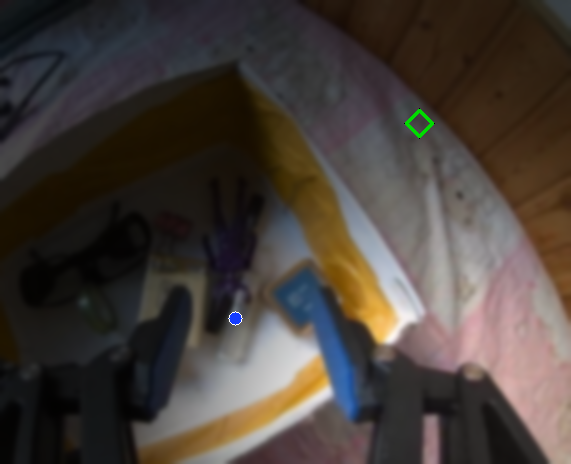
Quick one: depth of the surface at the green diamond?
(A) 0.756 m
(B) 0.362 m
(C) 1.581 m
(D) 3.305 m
(B)
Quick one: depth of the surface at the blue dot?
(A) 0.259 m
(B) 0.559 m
(A)
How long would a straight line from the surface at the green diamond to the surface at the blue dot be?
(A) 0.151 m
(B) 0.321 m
(B)
